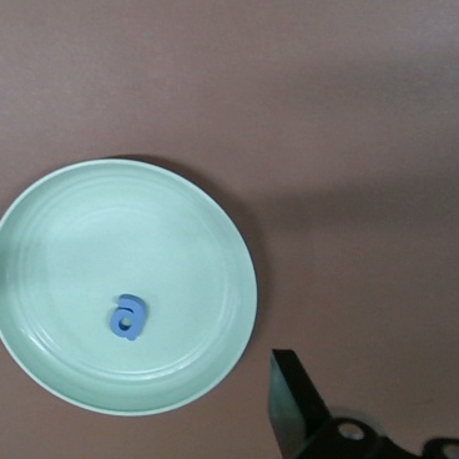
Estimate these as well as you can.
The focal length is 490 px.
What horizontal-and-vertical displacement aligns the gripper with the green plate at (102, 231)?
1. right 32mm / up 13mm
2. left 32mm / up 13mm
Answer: 2.
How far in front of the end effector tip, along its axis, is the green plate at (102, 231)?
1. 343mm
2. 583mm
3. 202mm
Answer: 3.
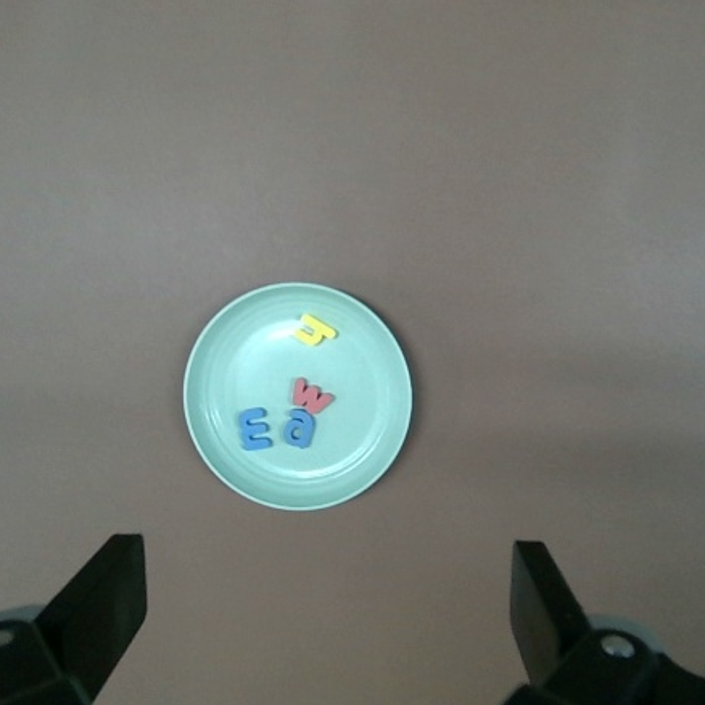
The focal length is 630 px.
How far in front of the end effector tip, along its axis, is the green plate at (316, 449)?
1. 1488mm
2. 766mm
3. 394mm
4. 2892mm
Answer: 3.
